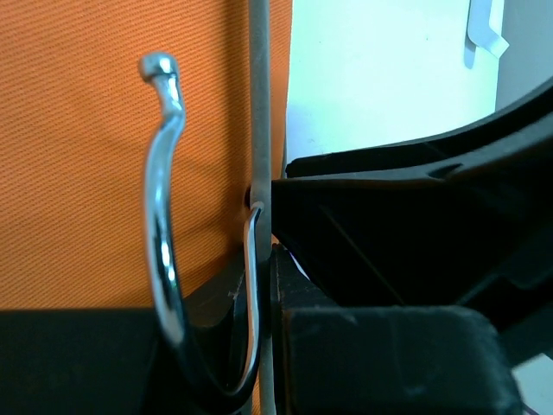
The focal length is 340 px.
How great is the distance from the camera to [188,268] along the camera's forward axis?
0.407 feet

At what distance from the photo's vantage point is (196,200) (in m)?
0.120

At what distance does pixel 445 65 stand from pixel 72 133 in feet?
1.010

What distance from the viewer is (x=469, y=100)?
1.127 feet

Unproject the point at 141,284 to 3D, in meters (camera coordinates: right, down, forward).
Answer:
(-0.048, 0.025, 0.118)

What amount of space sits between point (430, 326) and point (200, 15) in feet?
0.381

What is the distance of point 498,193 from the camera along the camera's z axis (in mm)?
81

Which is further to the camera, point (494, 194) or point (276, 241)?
point (276, 241)

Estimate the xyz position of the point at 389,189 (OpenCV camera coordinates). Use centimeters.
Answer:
(3.3, -0.7, 10.1)

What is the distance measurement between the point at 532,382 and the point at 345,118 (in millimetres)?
536

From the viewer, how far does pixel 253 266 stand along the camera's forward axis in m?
0.111

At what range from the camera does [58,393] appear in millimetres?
29

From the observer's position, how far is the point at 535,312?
82 millimetres

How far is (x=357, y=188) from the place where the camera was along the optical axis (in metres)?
0.109

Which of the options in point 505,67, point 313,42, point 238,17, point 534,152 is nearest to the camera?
point 534,152

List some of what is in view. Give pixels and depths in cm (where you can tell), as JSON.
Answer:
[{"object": "grey bar", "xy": [262, 86], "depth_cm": 11.9}, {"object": "metal hook", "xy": [162, 225]}, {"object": "trousers", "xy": [86, 173], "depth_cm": 10.2}]

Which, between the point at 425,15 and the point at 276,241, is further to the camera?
the point at 425,15

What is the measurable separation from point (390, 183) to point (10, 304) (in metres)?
0.115
